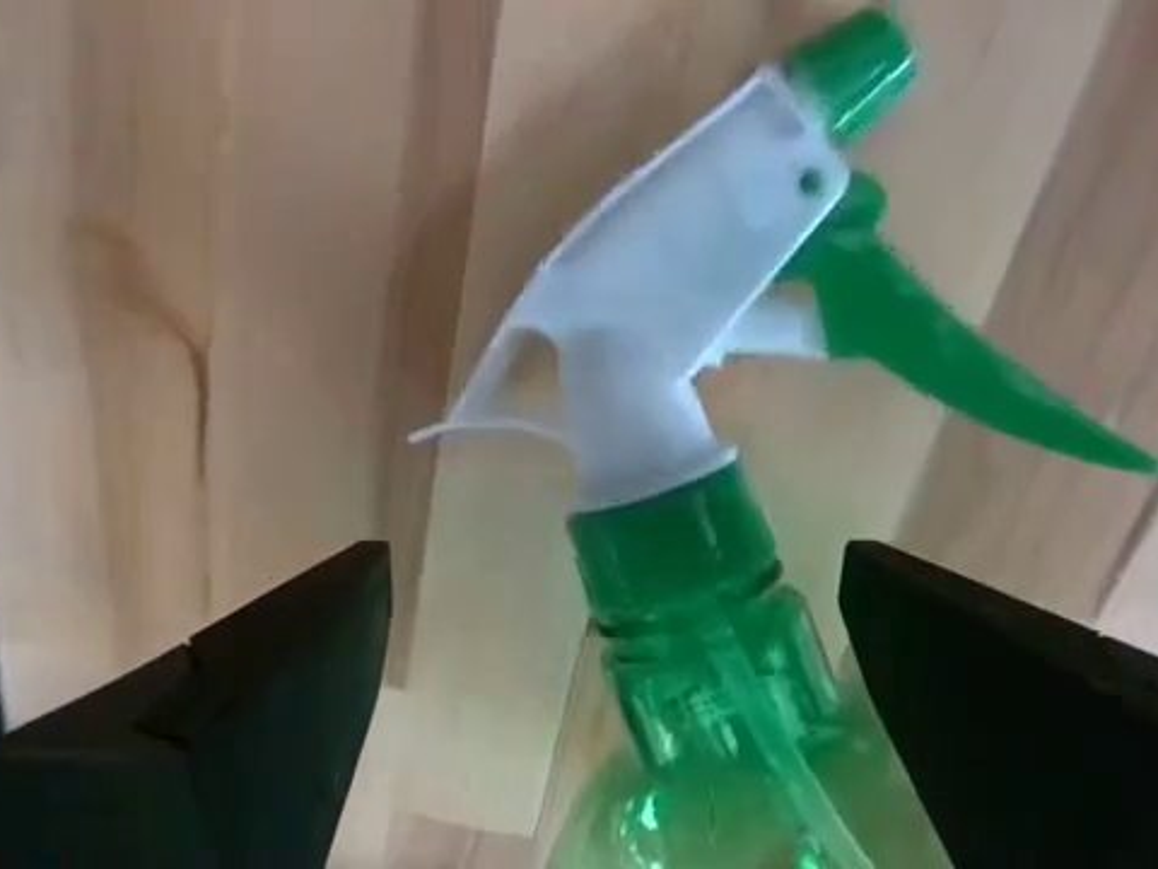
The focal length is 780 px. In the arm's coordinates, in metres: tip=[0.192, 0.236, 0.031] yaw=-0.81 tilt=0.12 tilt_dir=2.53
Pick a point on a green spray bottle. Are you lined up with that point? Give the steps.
Green spray bottle: at (722, 652)
Spot straight below the gripper: (635, 539)
Offset right in the image ≈ 0.014 m
Offset up in the image ≈ -0.016 m
Image right, in the arm's axes = (cos(yaw), sin(yaw)) = (cos(-0.81), sin(-0.81)) = (0.689, -0.724)
Image up, in the arm's axes = (-sin(yaw), cos(yaw)) = (0.724, 0.689)
Move = offset right × image right + offset up × image up = 0.014 × (0.689, -0.724) + (-0.016) × (0.724, 0.689) = (-0.002, -0.021) m
Goal = tip + move = (0.192, 0.236) + (-0.002, -0.021) = (0.190, 0.215) m
Distance to move = √((-0.002)² + (-0.021)²) = 0.021 m
Lined up (within 0.02 m)? 0.021 ≥ 0.02, so no
